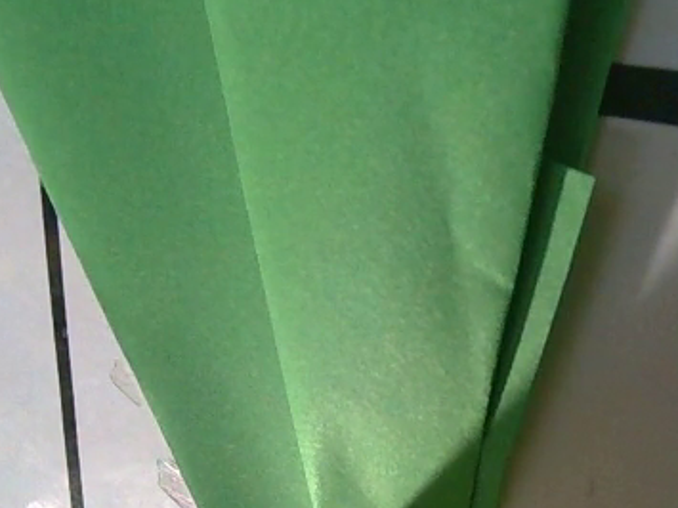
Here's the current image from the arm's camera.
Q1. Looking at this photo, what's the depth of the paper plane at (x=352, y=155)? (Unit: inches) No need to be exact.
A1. 3 inches

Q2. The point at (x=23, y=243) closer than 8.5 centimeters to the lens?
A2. no

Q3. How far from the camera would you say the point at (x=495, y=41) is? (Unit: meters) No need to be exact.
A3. 0.06 meters

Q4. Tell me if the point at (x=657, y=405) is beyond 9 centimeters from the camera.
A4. no

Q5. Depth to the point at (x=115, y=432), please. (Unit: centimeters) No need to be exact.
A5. 12 centimeters

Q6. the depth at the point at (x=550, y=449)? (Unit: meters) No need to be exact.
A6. 0.07 meters

